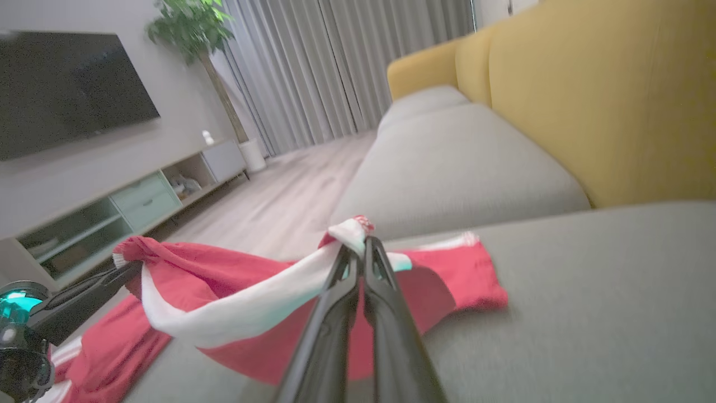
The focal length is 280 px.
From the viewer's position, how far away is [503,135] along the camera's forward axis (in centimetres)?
79.6

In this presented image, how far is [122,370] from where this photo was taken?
0.332m

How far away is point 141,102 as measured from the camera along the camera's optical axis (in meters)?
2.297

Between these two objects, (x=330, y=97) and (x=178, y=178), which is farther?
(x=330, y=97)

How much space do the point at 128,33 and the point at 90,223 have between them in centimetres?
178.2

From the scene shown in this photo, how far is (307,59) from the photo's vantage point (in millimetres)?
3334

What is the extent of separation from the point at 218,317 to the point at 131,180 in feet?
7.662

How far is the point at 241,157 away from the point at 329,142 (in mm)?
1164

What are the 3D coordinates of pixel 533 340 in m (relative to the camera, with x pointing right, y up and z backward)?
(0.152, -0.101, -0.236)

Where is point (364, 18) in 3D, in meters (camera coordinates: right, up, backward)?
(0.073, 2.299, -3.035)

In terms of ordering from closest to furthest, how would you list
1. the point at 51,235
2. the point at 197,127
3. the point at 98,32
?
the point at 51,235
the point at 98,32
the point at 197,127

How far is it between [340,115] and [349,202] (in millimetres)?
3198

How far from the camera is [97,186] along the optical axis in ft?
6.459

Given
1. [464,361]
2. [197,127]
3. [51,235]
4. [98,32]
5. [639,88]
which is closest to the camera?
[464,361]

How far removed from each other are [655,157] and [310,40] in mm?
3646

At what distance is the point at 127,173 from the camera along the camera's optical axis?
218.3 centimetres

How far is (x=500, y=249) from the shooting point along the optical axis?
358mm

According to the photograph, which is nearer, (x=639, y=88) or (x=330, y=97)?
(x=639, y=88)

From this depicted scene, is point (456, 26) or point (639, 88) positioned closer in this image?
point (639, 88)

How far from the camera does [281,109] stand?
368.5 cm

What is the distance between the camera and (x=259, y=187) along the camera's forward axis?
2.667 m

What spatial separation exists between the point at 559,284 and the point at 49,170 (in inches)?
105.55

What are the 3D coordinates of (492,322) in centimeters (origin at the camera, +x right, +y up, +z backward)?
(12.8, -9.5, -26.2)
